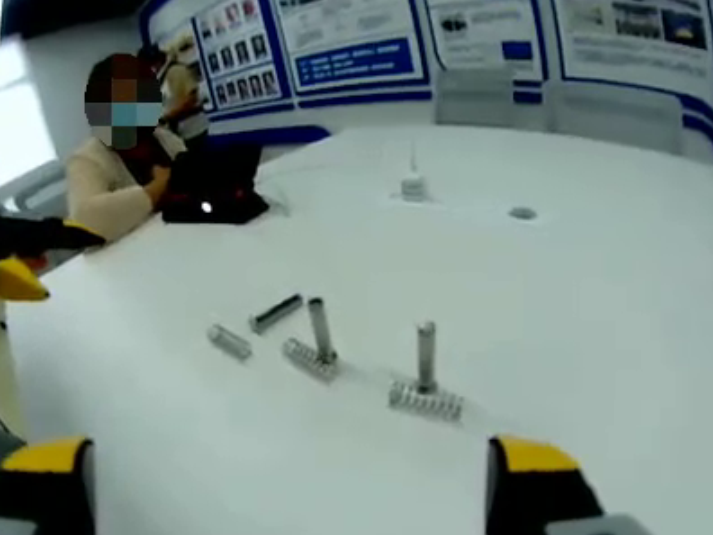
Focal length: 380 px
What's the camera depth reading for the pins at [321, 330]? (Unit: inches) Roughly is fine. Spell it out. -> Eleven inches
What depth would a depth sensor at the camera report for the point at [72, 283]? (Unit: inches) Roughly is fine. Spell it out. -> Twenty inches
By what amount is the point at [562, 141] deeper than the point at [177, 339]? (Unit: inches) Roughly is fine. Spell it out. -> Nineteen inches
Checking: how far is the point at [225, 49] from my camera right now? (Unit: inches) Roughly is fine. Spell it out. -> One hundred fifteen inches
